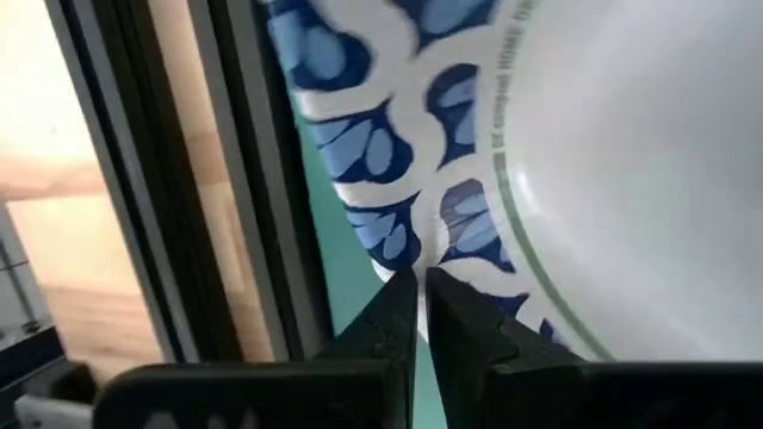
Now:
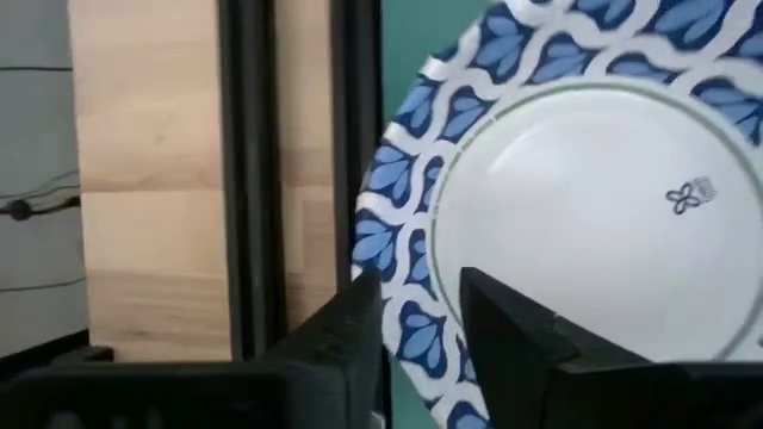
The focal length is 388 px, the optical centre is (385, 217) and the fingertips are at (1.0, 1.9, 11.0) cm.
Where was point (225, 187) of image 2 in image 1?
[109, 189]
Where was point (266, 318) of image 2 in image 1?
[195, 338]
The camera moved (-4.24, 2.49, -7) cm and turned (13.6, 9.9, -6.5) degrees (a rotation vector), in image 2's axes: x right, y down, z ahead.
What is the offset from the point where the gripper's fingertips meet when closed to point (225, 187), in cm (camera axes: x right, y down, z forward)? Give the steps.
Same point in image 1: (109, 189)
Lens distortion: small
Corrected for the turn = (109, 189) rotated by (-13.6, -9.9, 6.5) degrees = (-7, 244)
Shift in x = -7 - 225 = -232 px
Pixels from centre = -7 - 385 = -392 px
Depth = (focal length · move right - pixels from centre · move ahead) / shift = (388 · (-4.24) - (-392) · (-7)) / (-232) = (-1645.12 - 2744) / (-232) = -4389.12 / (-232) = 18.9 cm
Right of the camera = (x - centre x) · depth / focal length = (225 - 385) · 18.9 / 388 = -7.8 cm
Down from the camera = (y - centre y) · depth / focal length = (187 - 217) · 18.9 / 388 = -1.5 cm
From the fingertips = (right, down, depth) - fingertips = (-7.8, -1.5, 18.9) - (1.0, 1.9, 11.0) = (-8.8, -3.4, 7.9) cm
Would closing now pinch that exact spot? no
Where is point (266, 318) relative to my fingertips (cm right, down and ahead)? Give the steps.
Same point in image 1: (195, 338)
Lens distortion: small
Corrected for the turn = (195, 338) rotated by (-13.6, -9.9, 6.5) degrees = (52, 439)
Shift in x = 52 - 266 = -214 px
Pixels from centre = 52 - 385 = -333 px
Depth = (focal length · move right - pixels from centre · move ahead) / shift = (388 · (-4.24) - (-333) · (-7)) / (-214) = (-1645.12 - 2331) / (-214) = -3976.12 / (-214) = 18.6 cm
Right of the camera = (x - centre x) · depth / focal length = (266 - 385) · 18.6 / 388 = -5.7 cm
Down from the camera = (y - centre y) · depth / focal length = (318 - 217) · 18.6 / 388 = 4.8 cm
From the fingertips = (right, down, depth) - fingertips = (-5.7, 4.8, 18.6) - (1.0, 1.9, 11.0) = (-6.7, 2.9, 7.6) cm
Would closing now pinch that exact spot? no
